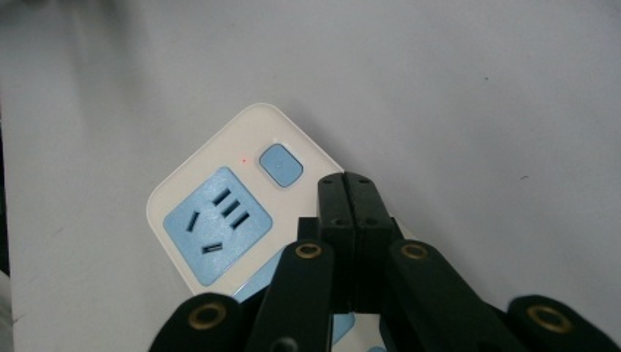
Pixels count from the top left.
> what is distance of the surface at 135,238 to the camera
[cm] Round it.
Approximately 16 cm.
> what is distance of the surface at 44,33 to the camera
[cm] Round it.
Approximately 24 cm.
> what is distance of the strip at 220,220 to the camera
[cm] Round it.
Approximately 12 cm.
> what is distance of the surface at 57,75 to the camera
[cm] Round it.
Approximately 22 cm.
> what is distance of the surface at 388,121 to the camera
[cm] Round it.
Approximately 15 cm.
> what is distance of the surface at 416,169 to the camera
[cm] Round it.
Approximately 14 cm.
